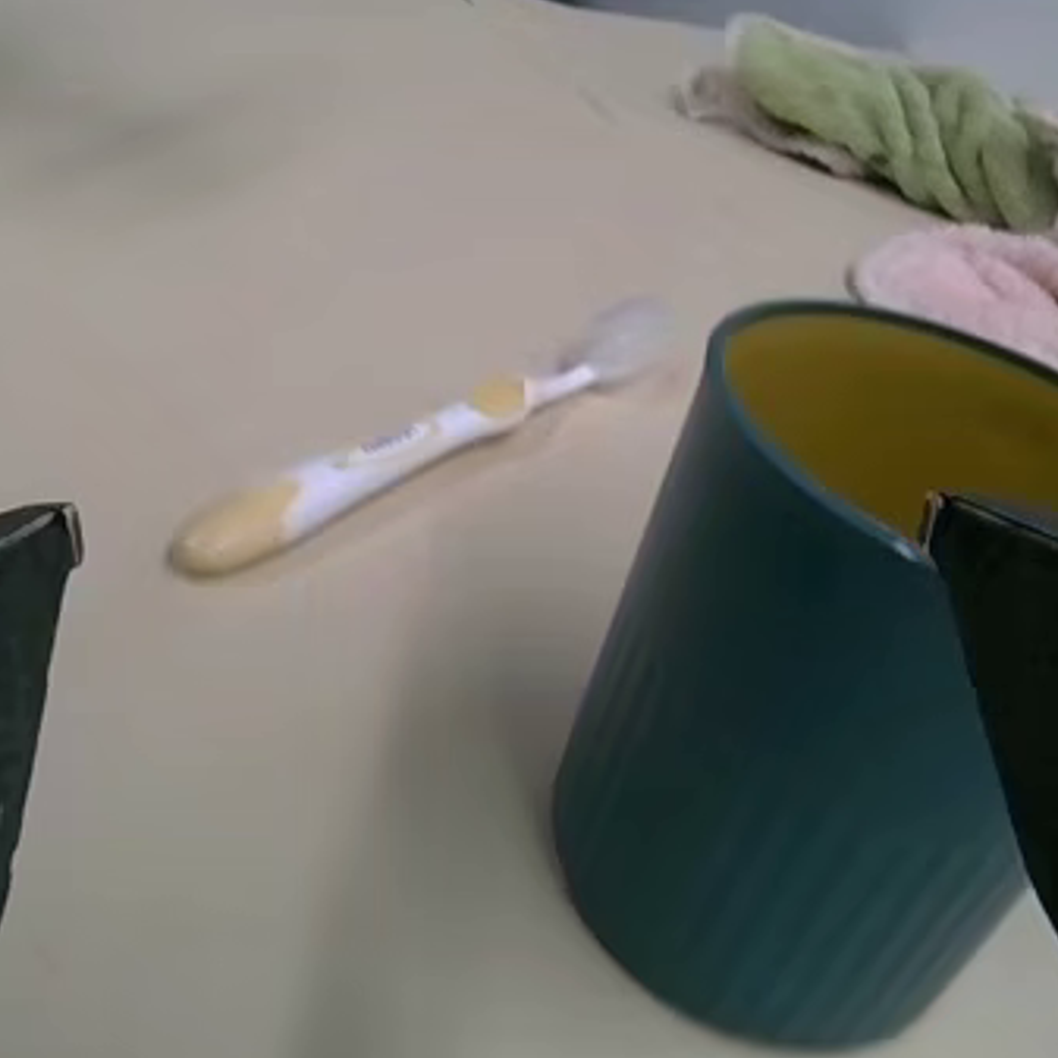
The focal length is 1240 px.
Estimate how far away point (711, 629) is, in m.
0.177
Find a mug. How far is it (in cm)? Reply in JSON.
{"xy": [777, 805], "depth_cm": 17.6}
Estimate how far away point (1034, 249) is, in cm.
53.1
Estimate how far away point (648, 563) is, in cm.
19.6
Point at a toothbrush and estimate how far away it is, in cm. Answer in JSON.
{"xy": [246, 529], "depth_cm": 26.4}
